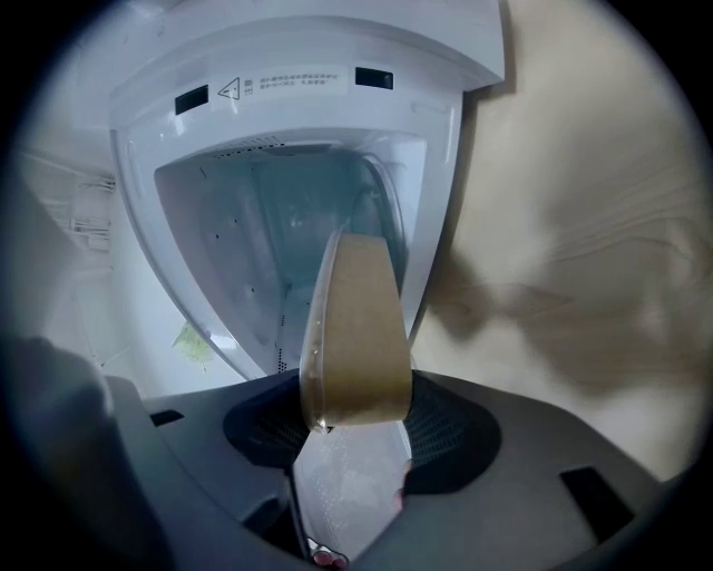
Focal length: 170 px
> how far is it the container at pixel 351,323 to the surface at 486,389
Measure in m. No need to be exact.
Roughly 0.07 m.
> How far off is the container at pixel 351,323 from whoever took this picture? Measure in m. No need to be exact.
Roughly 0.09 m.
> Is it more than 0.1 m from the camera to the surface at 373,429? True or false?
True.
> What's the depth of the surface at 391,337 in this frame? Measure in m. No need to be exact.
Roughly 0.09 m.
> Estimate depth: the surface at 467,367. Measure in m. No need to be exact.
Roughly 0.15 m.
